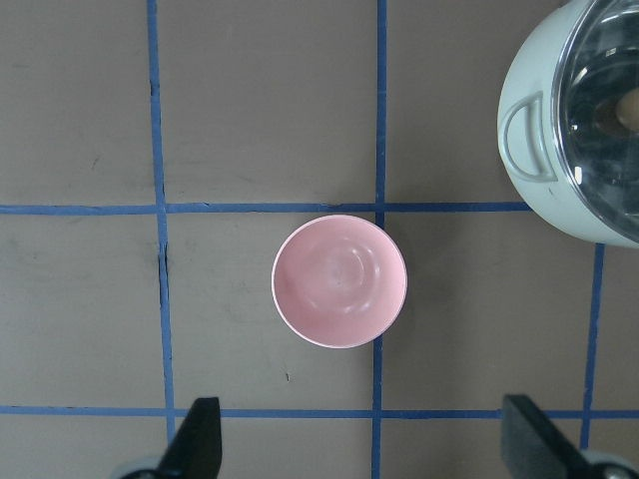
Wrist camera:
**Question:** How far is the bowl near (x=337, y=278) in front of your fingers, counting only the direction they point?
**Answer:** 34.3 cm

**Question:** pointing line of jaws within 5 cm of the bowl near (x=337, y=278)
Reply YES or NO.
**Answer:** YES

